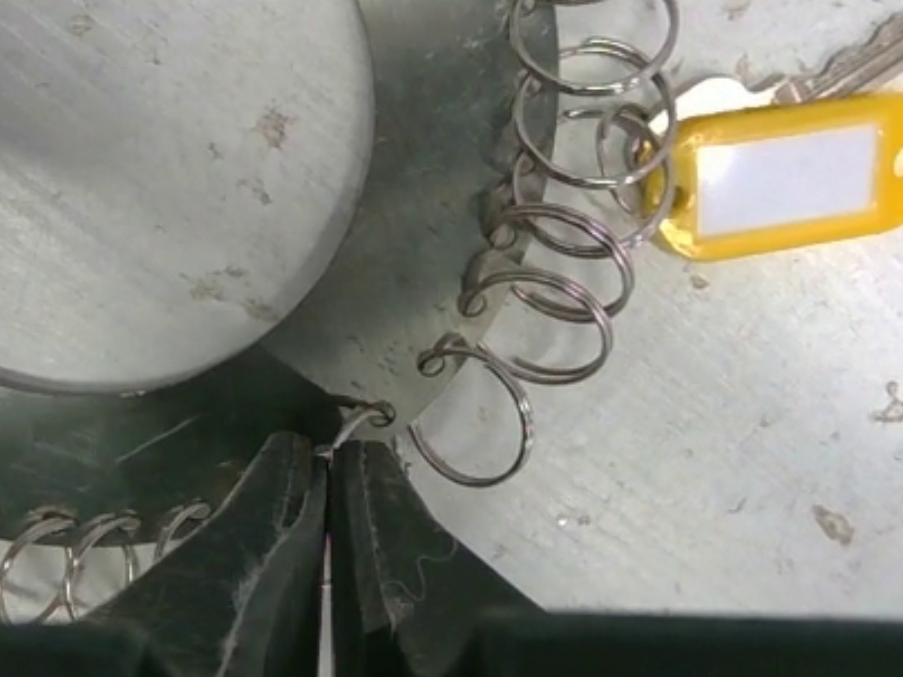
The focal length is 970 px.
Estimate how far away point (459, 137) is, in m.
0.14
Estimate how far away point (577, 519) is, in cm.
17.0
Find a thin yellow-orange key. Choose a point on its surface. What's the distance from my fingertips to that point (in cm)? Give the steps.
Where the fingertips would meet: pixel (324, 448), depth ≈ 14.9 cm
Thin yellow-orange key: pixel (814, 173), depth ≈ 14.8 cm
Ahead = object depth − fingertip depth = 14.8 − 14.9 = -0.1 cm
Right of the fingertips ≈ 7.5 cm
Down from the fingertips ≈ -4.2 cm
Straight-line distance = √(ahead² + right² + down²) = √((-0.1)² + 7.5² + (-4.2)²) = 8.6 cm
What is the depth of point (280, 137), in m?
0.14
